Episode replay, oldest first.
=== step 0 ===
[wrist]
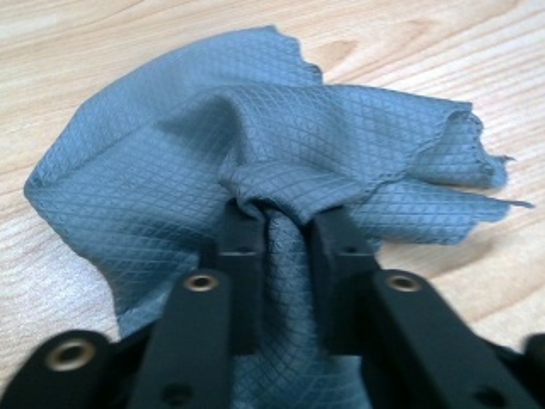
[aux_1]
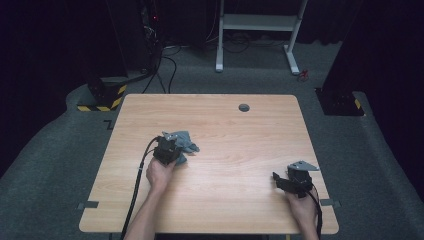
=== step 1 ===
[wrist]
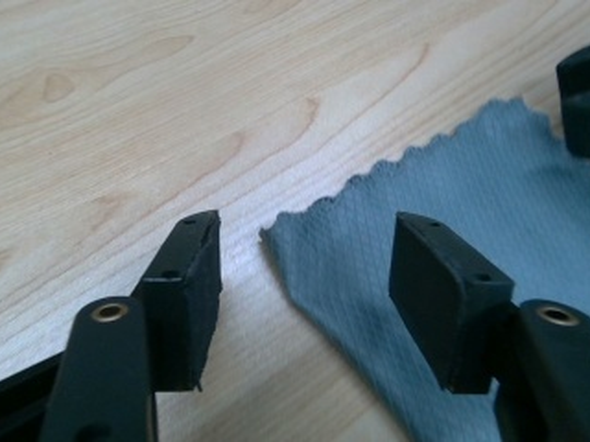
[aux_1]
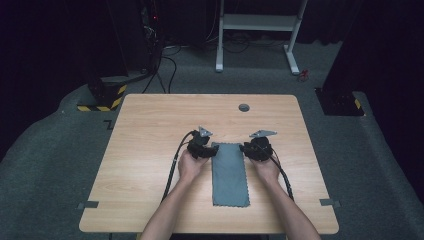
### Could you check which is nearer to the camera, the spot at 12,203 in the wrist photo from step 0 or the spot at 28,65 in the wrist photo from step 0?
The spot at 12,203 in the wrist photo from step 0

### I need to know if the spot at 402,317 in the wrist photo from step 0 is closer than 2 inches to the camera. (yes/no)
No

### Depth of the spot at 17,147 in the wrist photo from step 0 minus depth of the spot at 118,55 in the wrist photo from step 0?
-0.8 inches

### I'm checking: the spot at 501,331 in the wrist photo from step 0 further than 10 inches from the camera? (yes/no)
No

